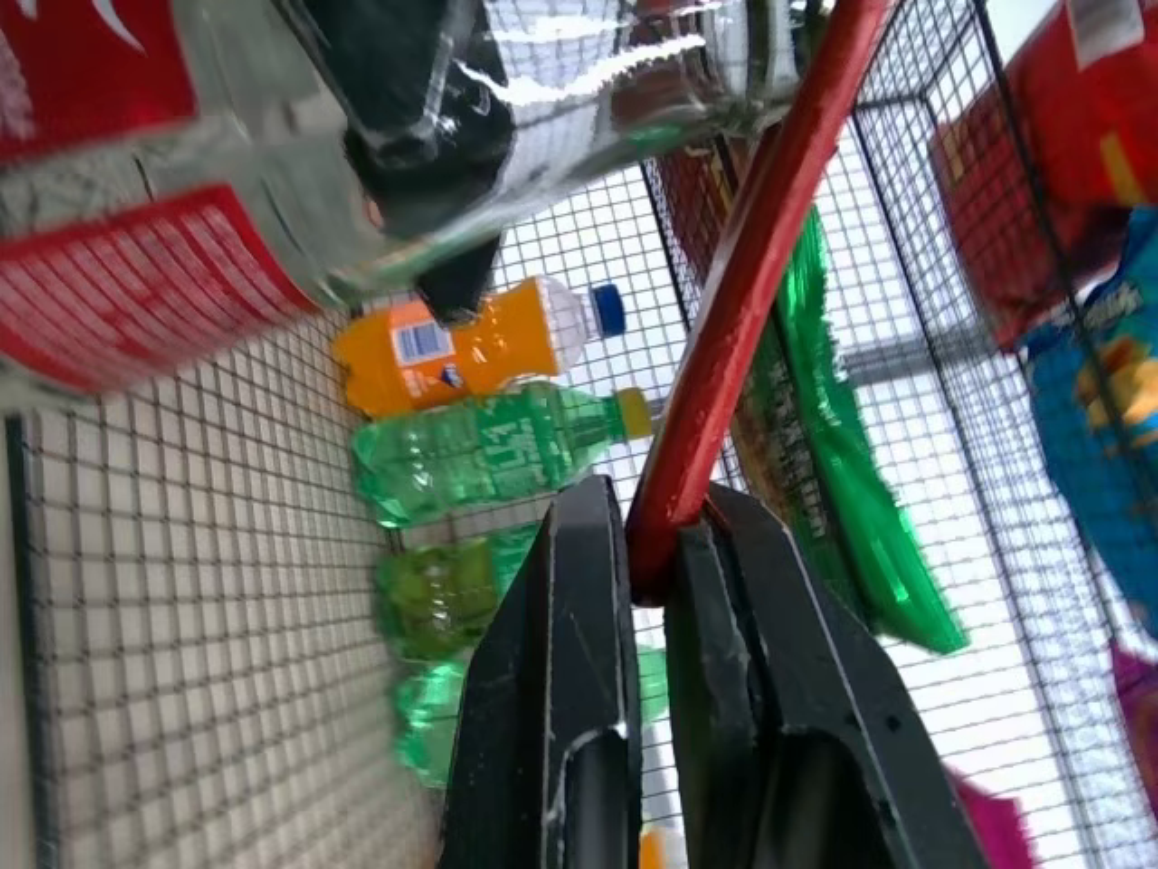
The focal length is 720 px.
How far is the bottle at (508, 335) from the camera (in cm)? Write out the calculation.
True span ≈ 16.2 cm
Edge pixels: (348, 370), (622, 311)
Span in pixels = √((622 - 348)² + (370 - 311)²) = 280 px
Depth = focal length · true span / span in pixels = 720 · 16.2 / 280 = 41.7 cm
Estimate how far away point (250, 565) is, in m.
0.268
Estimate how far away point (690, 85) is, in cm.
8.5
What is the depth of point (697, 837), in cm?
6.6
